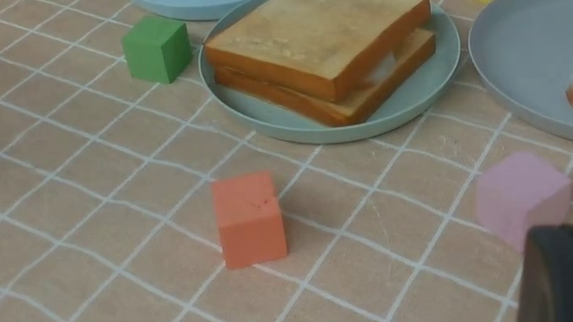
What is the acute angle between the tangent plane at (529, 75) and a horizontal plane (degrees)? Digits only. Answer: 1
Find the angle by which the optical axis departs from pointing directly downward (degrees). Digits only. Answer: 47
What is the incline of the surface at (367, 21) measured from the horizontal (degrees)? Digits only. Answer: 4
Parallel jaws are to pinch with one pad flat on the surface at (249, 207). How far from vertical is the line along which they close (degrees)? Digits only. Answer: 2
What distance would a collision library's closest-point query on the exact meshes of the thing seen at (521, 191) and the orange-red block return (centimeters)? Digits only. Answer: 11
